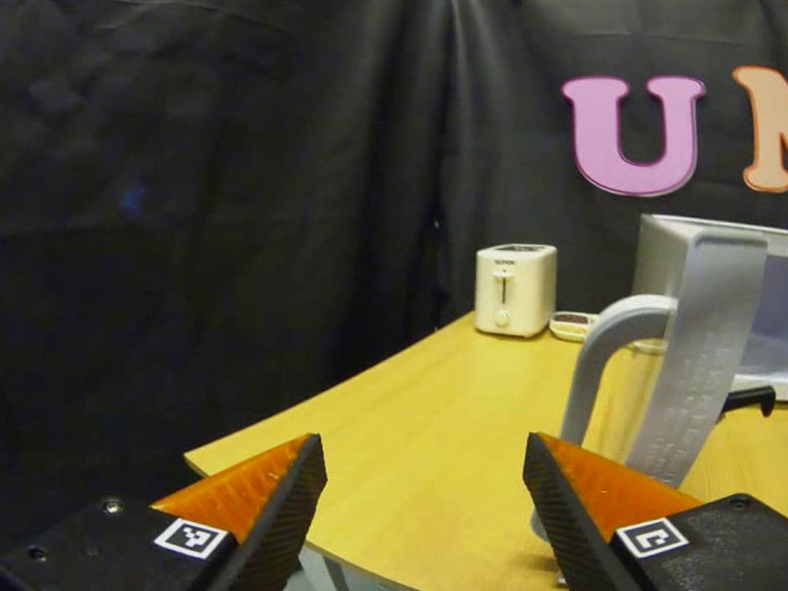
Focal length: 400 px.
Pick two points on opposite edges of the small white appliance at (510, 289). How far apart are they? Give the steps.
Physical size ≈ 14.8 cm
Opposite edges: (476, 289), (555, 289)
Size in pixels = 555 − 476 = 79 px
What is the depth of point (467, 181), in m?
0.94
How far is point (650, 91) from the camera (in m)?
0.66
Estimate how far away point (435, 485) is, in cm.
28.4
